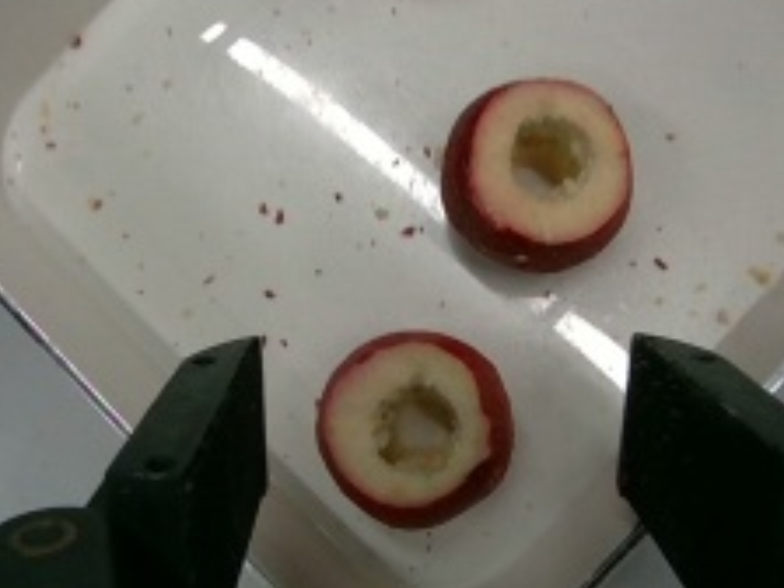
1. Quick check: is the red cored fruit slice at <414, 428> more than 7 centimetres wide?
No
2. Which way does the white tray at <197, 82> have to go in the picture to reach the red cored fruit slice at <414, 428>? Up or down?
Down
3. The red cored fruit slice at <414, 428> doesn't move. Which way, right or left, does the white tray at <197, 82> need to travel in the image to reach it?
Right
